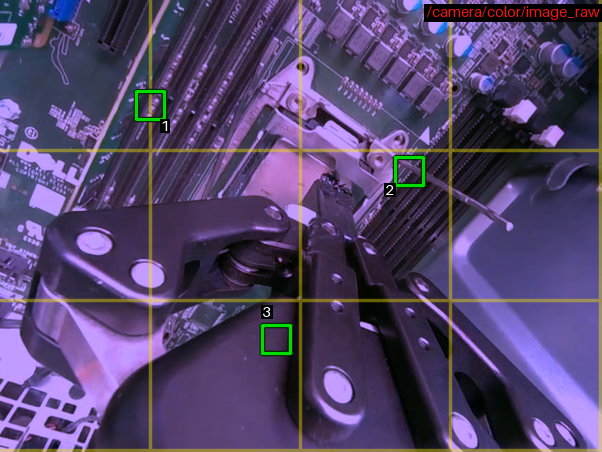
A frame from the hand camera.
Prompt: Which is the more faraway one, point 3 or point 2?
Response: Point 2

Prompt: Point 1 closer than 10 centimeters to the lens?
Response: No

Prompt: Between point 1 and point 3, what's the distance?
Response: 12.2 centimeters

